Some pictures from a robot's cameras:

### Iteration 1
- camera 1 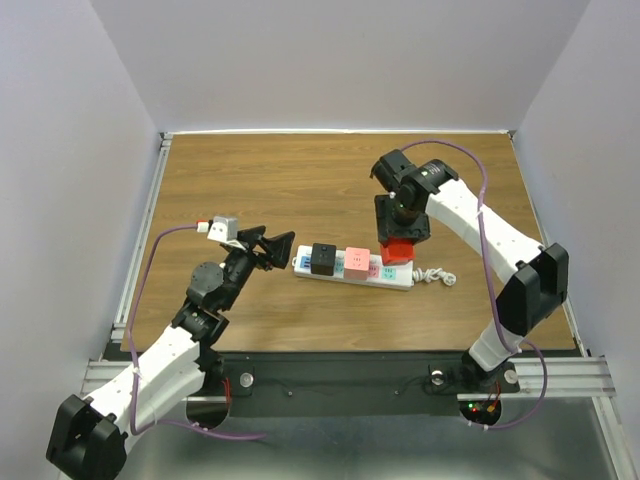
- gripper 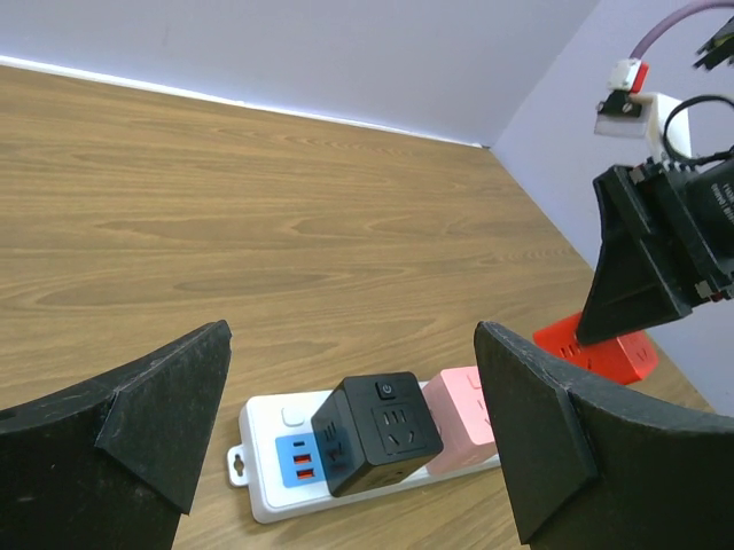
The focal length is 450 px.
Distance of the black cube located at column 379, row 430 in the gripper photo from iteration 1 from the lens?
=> approximately 27.5 cm

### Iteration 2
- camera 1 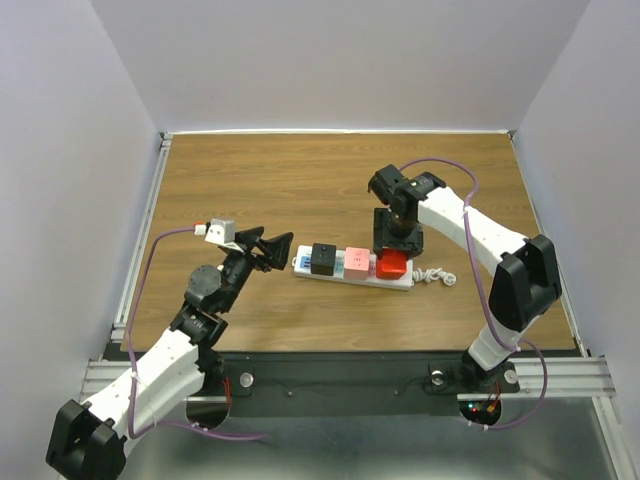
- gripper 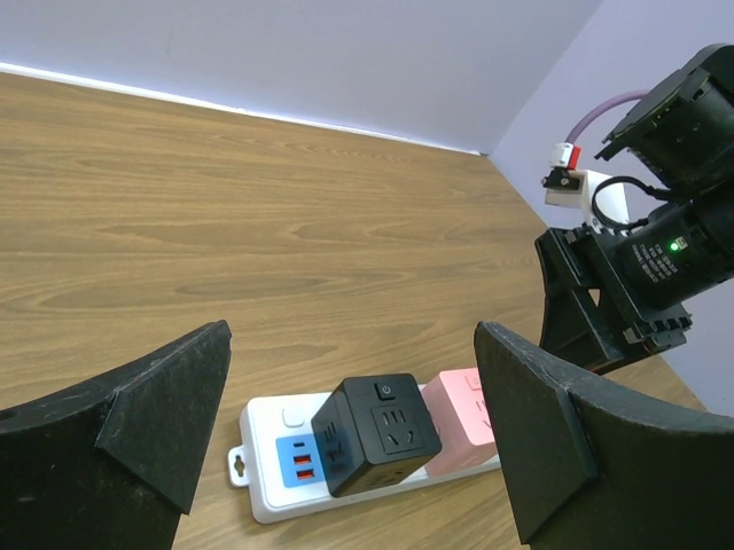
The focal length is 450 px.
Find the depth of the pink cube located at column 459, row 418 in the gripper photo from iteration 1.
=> approximately 31.3 cm
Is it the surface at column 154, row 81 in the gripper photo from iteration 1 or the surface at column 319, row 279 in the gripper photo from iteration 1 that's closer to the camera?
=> the surface at column 319, row 279 in the gripper photo from iteration 1
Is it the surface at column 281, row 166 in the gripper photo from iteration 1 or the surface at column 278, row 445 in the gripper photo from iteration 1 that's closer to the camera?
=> the surface at column 278, row 445 in the gripper photo from iteration 1
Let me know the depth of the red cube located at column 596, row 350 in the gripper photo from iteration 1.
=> approximately 31.8 cm
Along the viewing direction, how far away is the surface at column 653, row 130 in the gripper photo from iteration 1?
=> approximately 28.6 cm
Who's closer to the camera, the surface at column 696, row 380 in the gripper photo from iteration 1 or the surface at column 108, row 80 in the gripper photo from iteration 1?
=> the surface at column 108, row 80 in the gripper photo from iteration 1
